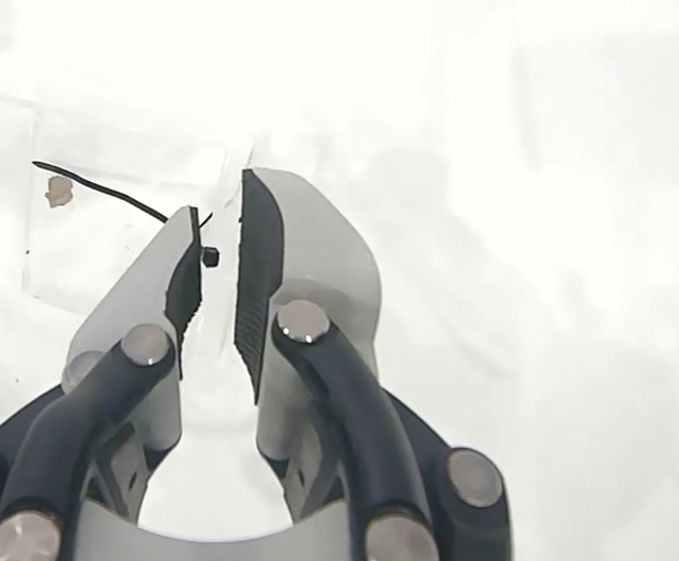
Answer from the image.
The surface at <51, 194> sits 17.8 centimeters from the camera.
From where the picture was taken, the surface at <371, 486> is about 6.9 centimeters away.
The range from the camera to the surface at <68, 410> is 7.0 centimeters.
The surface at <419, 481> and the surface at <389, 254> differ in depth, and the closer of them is the surface at <419, 481>.
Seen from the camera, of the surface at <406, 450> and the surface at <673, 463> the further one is the surface at <673, 463>.
